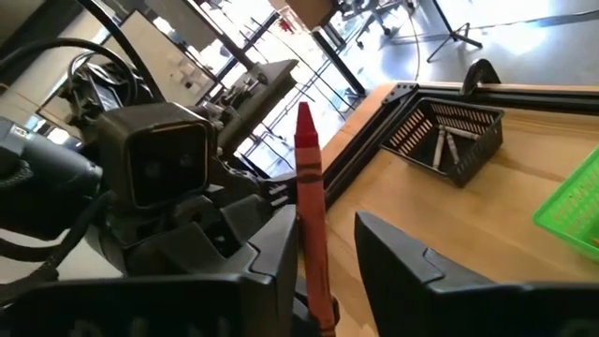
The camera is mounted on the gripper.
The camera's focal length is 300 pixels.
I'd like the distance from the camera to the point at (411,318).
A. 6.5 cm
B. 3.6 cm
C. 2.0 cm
A.
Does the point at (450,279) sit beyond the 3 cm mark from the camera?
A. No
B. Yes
B.
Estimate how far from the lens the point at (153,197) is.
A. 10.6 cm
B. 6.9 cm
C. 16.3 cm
C.
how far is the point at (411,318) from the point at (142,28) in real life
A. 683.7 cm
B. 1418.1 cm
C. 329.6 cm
C.
